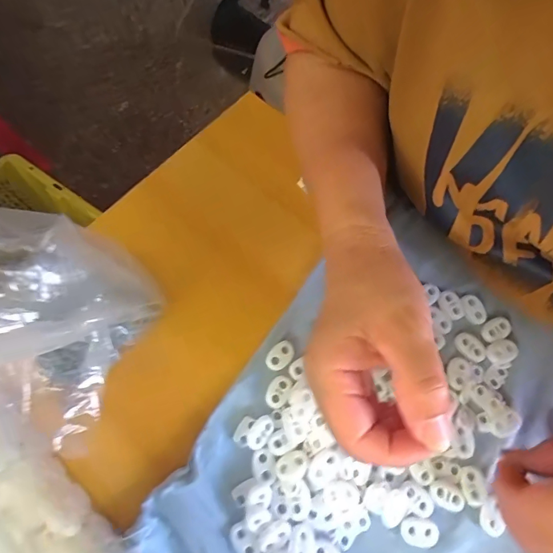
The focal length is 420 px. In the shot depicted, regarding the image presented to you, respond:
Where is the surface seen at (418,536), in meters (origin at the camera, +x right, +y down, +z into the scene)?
(0.087, 0.159, 0.267)

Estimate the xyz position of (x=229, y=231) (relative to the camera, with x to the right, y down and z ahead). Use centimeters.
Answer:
(-3.9, -3.8, 34.2)

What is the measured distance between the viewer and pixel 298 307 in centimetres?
31.3

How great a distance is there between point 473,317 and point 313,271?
0.398 ft

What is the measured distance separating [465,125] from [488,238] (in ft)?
0.268

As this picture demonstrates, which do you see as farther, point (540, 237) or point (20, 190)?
point (20, 190)

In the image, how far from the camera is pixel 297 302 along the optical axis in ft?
1.032

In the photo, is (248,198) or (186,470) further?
(248,198)

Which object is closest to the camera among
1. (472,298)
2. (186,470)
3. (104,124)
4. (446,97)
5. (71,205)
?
(446,97)

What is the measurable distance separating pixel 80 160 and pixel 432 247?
2.827 ft

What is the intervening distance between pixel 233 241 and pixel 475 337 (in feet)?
0.641

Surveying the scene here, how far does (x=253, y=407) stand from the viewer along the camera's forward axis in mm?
290

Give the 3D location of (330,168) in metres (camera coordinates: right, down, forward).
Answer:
(0.035, -0.071, 0.271)

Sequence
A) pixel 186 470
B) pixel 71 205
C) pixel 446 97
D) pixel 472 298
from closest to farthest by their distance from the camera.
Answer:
pixel 446 97 → pixel 186 470 → pixel 472 298 → pixel 71 205

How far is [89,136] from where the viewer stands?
38.01 inches

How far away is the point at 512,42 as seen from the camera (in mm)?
202

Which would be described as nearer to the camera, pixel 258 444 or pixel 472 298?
pixel 258 444

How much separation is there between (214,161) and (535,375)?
294mm

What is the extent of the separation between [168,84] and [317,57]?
0.860 metres

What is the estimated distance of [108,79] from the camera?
3.423 feet

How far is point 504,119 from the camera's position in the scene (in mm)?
220

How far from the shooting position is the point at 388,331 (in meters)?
0.200

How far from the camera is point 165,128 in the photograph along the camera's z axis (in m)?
1.018
